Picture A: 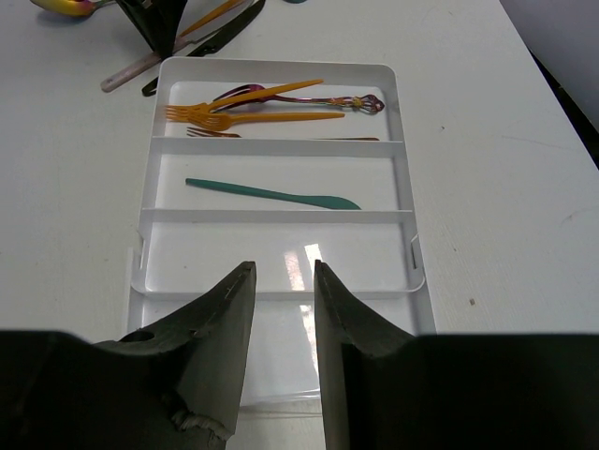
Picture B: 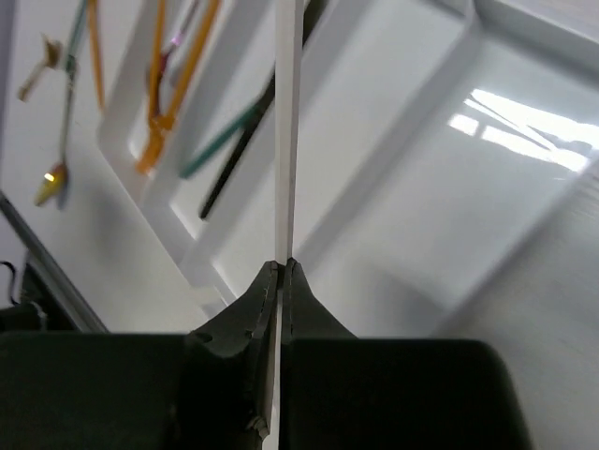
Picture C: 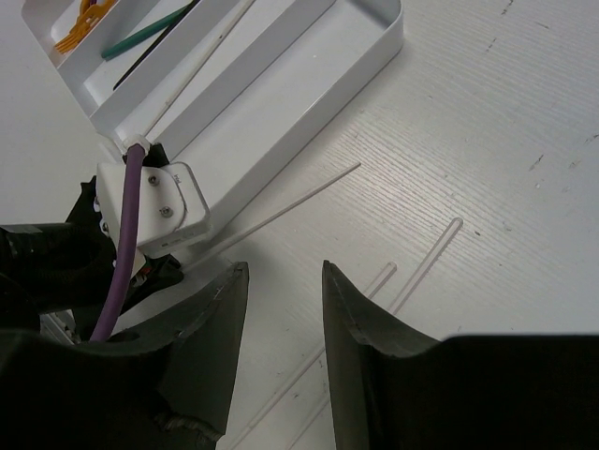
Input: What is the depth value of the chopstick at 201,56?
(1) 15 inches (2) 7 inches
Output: (1) 15 inches
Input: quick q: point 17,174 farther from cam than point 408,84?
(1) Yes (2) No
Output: (1) Yes
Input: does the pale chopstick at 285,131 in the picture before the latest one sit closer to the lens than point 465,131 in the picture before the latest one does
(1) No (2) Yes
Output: (2) Yes
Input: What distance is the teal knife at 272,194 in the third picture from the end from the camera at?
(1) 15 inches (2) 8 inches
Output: (1) 15 inches
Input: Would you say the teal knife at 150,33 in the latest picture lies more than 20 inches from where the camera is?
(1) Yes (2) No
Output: (2) No
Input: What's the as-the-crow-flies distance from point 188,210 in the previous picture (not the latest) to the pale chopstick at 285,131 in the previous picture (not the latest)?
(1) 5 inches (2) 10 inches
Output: (2) 10 inches
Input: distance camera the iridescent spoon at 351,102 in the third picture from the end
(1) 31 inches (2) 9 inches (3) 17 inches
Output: (3) 17 inches
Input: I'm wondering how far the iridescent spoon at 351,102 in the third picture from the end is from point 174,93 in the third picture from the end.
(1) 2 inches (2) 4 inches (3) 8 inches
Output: (3) 8 inches
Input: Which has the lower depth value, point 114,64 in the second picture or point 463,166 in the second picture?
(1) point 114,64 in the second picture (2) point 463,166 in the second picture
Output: (2) point 463,166 in the second picture
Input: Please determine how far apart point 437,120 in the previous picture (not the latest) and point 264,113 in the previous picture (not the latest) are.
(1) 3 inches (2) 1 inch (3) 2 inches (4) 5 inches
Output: (4) 5 inches
